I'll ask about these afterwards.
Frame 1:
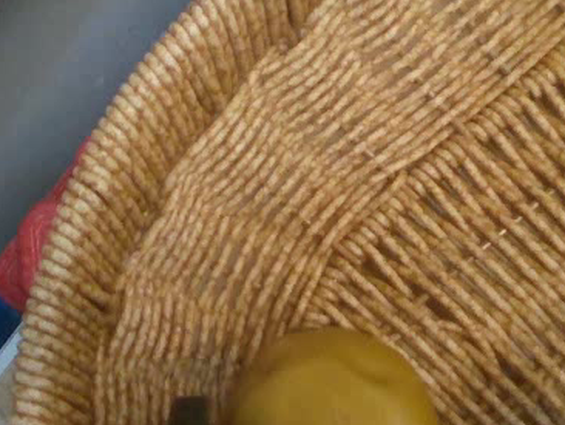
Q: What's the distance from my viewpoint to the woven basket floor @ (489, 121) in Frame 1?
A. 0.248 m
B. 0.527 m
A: A
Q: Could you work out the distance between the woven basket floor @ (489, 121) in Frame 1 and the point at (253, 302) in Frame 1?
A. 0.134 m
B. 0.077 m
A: B
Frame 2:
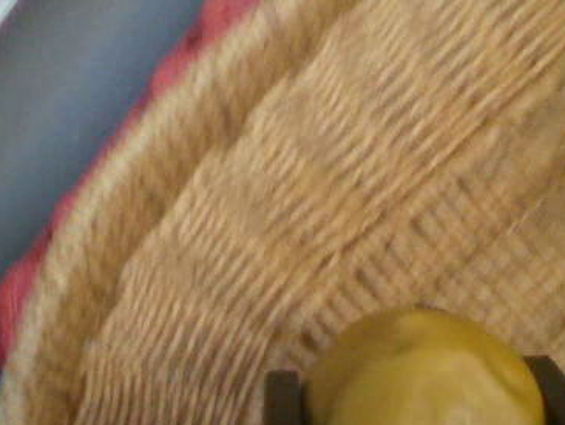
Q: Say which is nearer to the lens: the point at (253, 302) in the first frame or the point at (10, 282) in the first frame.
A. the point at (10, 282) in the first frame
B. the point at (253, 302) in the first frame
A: B
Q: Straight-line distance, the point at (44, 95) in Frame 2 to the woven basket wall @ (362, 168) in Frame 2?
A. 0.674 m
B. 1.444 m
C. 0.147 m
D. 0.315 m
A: D
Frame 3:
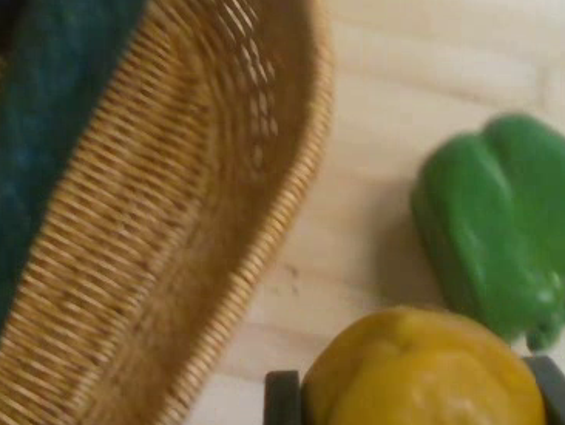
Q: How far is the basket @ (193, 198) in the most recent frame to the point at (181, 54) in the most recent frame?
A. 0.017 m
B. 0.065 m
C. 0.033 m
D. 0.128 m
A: B
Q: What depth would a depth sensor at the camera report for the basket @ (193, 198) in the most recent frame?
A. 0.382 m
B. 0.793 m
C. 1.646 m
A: A
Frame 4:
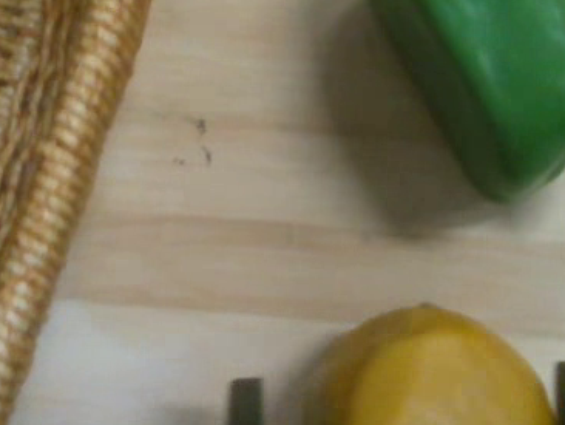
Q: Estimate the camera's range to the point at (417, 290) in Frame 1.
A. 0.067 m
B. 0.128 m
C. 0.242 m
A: C
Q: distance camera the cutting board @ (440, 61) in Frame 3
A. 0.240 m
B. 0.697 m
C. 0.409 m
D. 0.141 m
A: C
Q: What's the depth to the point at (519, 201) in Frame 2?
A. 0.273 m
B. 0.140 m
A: A
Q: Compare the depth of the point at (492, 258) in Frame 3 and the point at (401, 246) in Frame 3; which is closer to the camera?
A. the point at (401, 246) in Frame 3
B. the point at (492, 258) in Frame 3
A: B
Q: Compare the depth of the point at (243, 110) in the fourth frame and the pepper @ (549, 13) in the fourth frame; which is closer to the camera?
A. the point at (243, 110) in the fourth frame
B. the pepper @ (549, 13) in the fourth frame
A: B
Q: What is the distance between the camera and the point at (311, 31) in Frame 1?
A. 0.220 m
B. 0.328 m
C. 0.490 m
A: A
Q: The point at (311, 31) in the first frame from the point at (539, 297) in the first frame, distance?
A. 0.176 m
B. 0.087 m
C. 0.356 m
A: B
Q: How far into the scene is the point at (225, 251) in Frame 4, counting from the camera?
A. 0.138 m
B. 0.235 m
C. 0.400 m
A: B
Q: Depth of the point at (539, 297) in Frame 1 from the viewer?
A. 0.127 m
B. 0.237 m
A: B
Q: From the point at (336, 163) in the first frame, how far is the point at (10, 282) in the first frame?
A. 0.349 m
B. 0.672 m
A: A
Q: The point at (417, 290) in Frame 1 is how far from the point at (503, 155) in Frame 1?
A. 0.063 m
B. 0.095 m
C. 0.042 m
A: C
